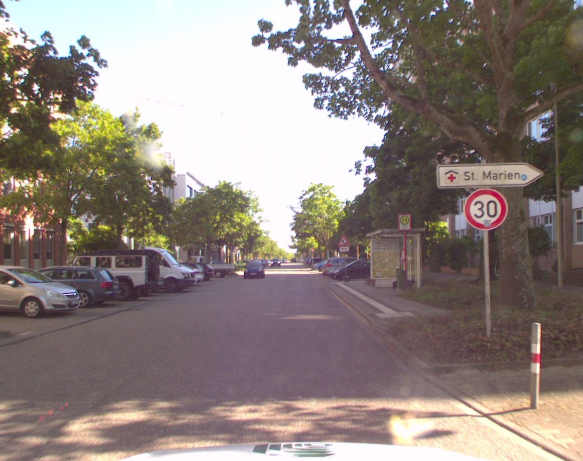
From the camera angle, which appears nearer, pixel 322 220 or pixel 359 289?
pixel 359 289

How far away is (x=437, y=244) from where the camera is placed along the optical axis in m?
40.9

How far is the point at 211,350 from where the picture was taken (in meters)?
8.19

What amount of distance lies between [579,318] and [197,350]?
6.14 metres

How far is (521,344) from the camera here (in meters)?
4.97

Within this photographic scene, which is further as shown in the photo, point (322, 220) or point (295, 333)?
point (322, 220)

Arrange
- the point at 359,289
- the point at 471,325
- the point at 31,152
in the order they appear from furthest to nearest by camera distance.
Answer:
the point at 359,289 → the point at 31,152 → the point at 471,325

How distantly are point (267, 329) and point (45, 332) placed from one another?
5129 millimetres

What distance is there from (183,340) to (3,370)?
10.4 ft

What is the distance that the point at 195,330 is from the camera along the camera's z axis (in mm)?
10599

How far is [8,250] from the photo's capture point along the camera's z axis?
31.4 m

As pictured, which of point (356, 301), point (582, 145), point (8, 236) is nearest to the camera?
point (582, 145)

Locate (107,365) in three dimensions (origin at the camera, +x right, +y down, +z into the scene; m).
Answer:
(-2.77, 2.00, 7.15)

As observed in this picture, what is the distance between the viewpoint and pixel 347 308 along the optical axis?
15.9 metres

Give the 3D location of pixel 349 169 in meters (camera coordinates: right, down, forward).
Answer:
(2.78, -2.88, 23.82)

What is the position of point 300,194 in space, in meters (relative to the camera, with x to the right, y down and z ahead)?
(1.22, -4.81, 68.56)

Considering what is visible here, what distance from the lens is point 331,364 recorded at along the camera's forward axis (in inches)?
279

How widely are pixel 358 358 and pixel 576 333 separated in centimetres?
312

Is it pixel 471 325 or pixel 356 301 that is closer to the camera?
pixel 471 325

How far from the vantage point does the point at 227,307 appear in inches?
621

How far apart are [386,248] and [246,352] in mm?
15308

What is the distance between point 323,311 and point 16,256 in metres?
25.5

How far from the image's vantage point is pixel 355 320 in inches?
492
